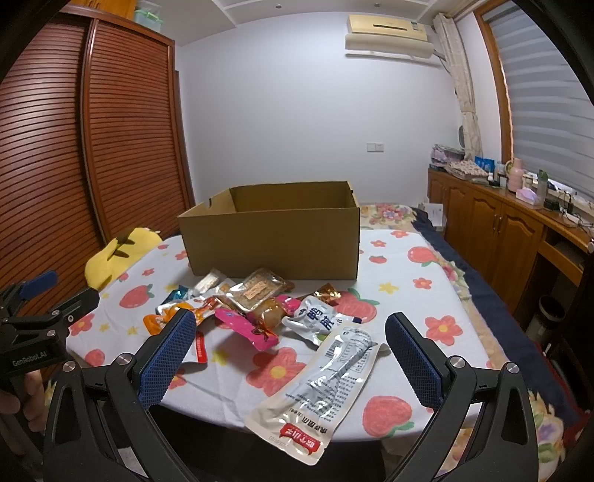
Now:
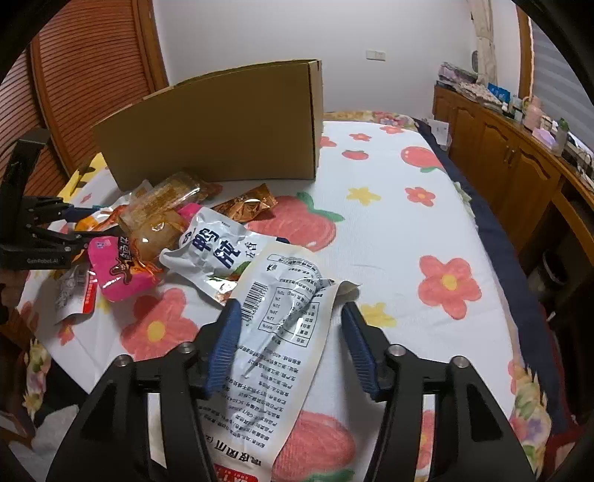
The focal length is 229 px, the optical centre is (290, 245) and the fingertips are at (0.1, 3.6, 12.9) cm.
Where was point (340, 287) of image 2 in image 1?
[380, 347]
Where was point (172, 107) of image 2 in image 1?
[255, 224]
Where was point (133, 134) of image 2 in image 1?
[223, 236]
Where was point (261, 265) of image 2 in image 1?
[340, 331]
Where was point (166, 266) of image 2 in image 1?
[288, 328]
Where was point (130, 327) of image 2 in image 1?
[255, 372]
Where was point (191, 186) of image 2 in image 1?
[276, 281]
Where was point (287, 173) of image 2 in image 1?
[339, 276]
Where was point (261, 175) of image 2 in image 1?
[321, 276]
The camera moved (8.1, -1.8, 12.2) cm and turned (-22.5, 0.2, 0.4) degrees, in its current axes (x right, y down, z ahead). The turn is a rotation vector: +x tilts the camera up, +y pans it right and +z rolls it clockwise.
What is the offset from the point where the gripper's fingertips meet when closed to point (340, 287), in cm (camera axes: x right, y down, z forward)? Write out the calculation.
In image 1: (380, 347)
Lens distortion: too large to triangulate
Depth ≈ 13.5 cm
Right of the camera = (x − centre x) × depth ÷ focal length = (340 − 290) × 13.5 ÷ 229 = 2.9 cm
Down from the camera = (y − centre y) × depth ÷ focal length = (287 − 245) × 13.5 ÷ 229 = 2.5 cm
Offset = (right, down, depth) − fingertips = (2.9, 2.5, 13.5) − (0.1, 3.6, 12.9) = (2.8, -1.1, 0.6) cm
Between the fingers? maybe
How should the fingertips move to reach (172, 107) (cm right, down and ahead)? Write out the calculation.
In image 1: (255, 224)
Lens distortion: too large to triangulate
Depth ≈ 18.0 cm
Right of the camera ≈ -12.1 cm
Down from the camera ≈ -14.1 cm
Offset = (right, down, depth) − fingertips = (-12.1, -14.1, 18.0) − (0.1, 3.6, 12.9) = (-12.2, -17.7, 5.1) cm
Between the fingers? no
